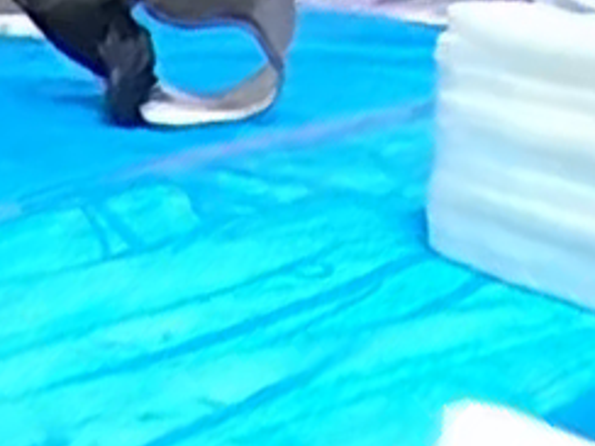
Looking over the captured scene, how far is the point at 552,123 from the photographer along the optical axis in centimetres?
90.2

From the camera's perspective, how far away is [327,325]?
2.844 ft

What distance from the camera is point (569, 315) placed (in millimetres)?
896

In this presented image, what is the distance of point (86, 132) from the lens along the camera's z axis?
4.494 feet

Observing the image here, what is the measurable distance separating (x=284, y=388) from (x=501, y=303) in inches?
7.46

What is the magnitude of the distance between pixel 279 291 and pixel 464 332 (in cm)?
11.9

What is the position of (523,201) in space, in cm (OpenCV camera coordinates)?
(13.4, -1.3, 93.5)

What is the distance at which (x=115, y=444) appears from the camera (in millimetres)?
700

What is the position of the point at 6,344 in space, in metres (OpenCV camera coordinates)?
(-0.152, 0.064, 0.818)

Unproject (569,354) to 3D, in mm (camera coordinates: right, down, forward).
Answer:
(140, 68, 810)

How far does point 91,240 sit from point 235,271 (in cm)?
12.9

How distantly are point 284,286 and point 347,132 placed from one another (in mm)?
443

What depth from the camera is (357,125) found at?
4.473ft

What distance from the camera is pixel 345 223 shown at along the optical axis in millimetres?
1086

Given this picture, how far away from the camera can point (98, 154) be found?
1.290 meters

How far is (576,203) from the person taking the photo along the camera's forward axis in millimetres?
909
